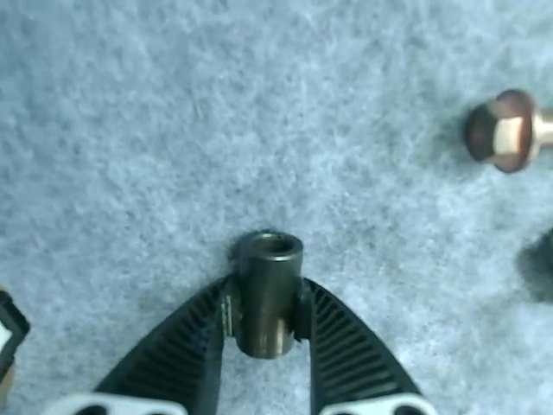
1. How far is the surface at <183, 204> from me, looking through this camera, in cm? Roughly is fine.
11 centimetres.
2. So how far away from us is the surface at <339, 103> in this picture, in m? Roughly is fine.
0.10 metres.
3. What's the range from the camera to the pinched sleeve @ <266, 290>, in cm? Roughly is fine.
11 centimetres.
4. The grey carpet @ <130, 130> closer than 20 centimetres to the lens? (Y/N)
Y.
